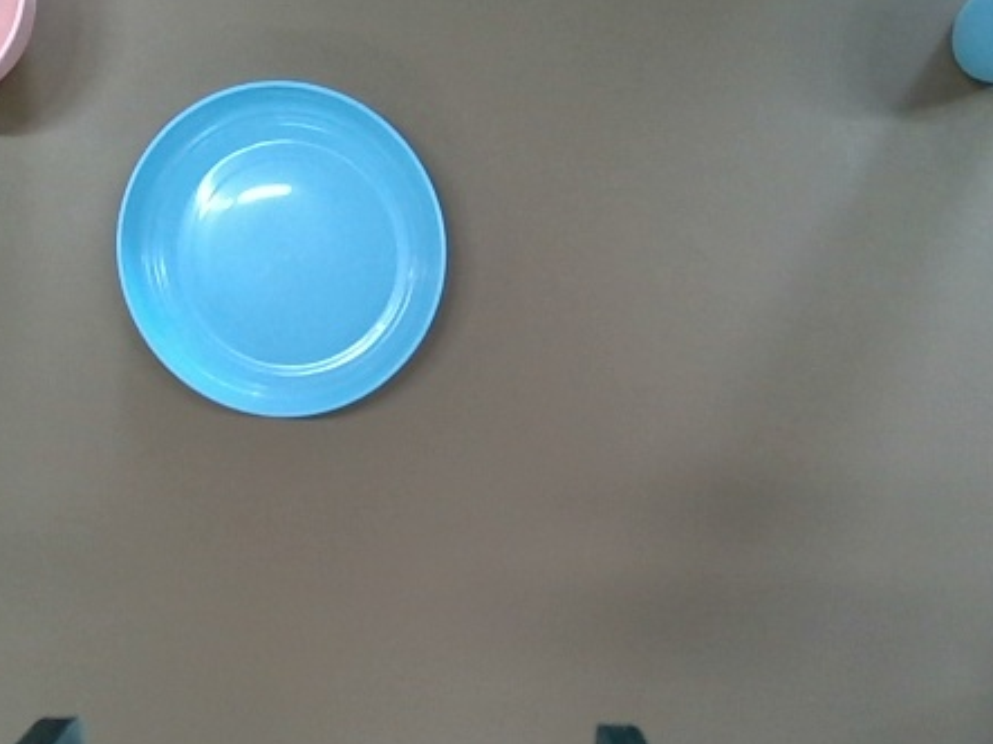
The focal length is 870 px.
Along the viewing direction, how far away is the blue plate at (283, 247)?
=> 539 mm
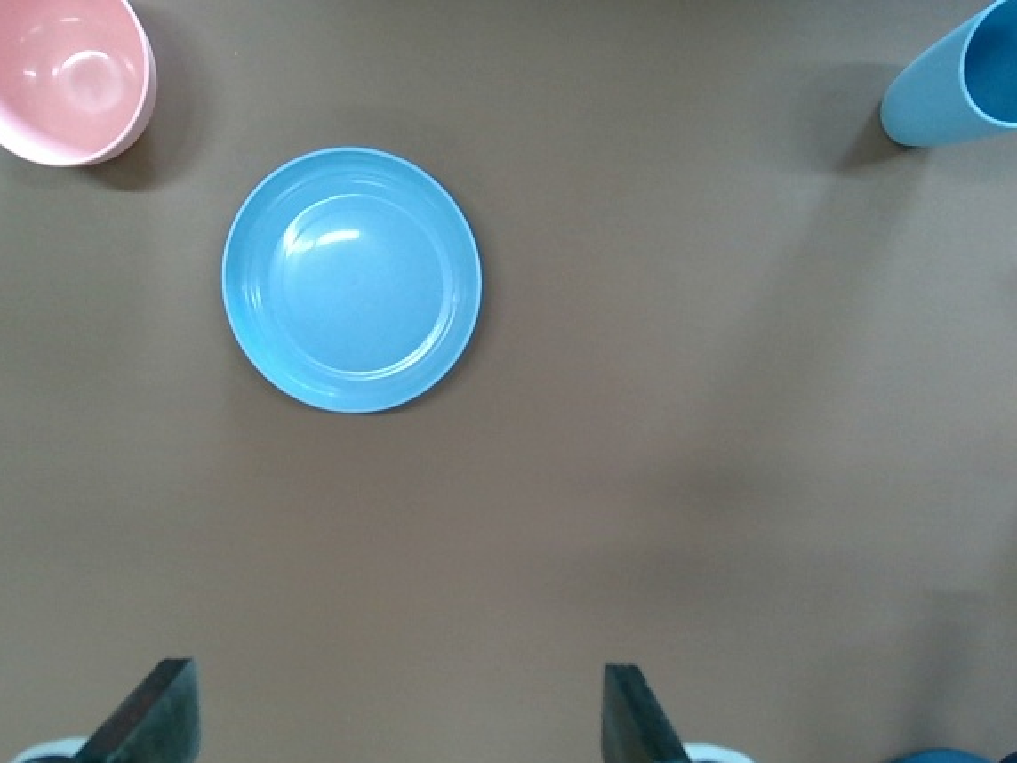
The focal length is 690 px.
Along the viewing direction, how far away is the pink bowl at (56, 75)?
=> 516 mm
